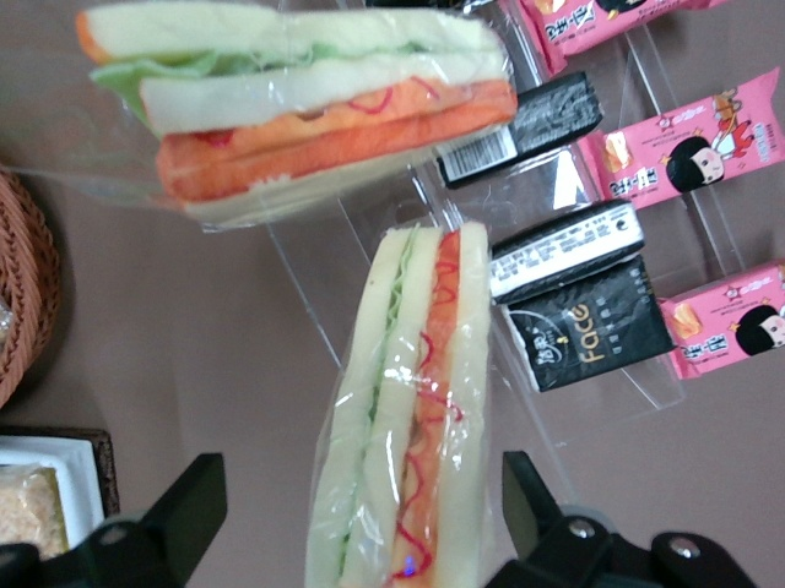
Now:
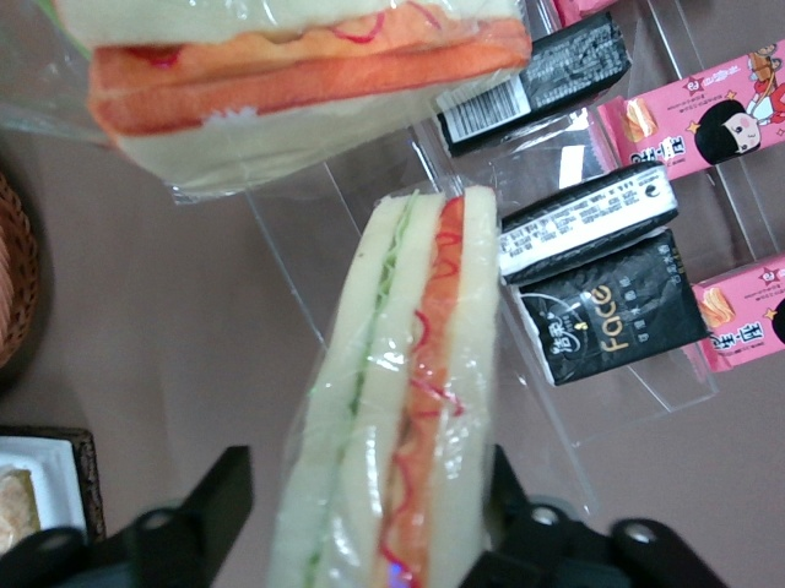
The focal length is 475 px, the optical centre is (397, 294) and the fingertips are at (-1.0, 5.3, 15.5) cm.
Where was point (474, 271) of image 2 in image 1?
[469, 298]
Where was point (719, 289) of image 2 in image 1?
[688, 305]
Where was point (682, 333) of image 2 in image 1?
[651, 347]
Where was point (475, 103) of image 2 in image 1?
[469, 148]
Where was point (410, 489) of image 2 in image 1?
[421, 481]
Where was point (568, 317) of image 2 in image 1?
[551, 332]
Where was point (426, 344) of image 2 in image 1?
[430, 361]
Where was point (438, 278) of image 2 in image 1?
[439, 304]
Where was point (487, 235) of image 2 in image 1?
[480, 266]
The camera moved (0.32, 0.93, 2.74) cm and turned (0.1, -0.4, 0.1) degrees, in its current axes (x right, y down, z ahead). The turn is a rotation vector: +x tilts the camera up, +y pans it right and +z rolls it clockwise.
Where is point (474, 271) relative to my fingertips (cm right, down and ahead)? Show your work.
Match in image 1: (469, 298)
Lens distortion: small
Without the rotation = (469, 298) rotated by (-0.1, 0.4, -0.1) degrees = (472, 299)
Parallax in y = 299 - 271 = 28 px
Pixels from centre = 299 - 294 = 5 px
Depth = (focal length · move down - pixels from centre · move ahead) / parallax = (475 · 0.93 - 5 · 2.74) / 28 = (441.75 - 13.7) / 28 = 428.05 / 28 = 15.3 cm
Right of the camera = (x - centre x) · depth / focal length = (474 - 397) · 15.3 / 475 = 2.5 cm
Down from the camera = (y - centre y) · depth / focal length = (271 - 294) · 15.3 / 475 = -0.7 cm
Offset = (right, down, depth) - fingertips = (2.5, -0.7, 15.3) - (-1.0, 5.3, 15.5) = (3.5, -6.0, -0.2) cm
Between the fingers? no
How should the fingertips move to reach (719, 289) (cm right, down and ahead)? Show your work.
Match in image 1: (688, 305)
Lens distortion: small
Without the rotation = (688, 305) rotated by (-0.1, 0.4, -0.1) degrees = (693, 305)
Parallax in x = 693 - 719 = -26 px
Pixels from centre = 693 - 397 = 296 px
Depth = (focal length · move right - pixels from centre · move ahead) / parallax = (475 · 0.32 - 296 · 2.74) / (-26) = (152 - 811.04) / (-26) = -659.04 / (-26) = 25.3 cm
Right of the camera ≈ 17.4 cm
Down from the camera ≈ -0.3 cm
Offset = (right, down, depth) - fingertips = (17.4, -0.3, 25.3) - (-1.0, 5.3, 15.5) = (18.4, -5.6, 9.8) cm
Between the fingers? no
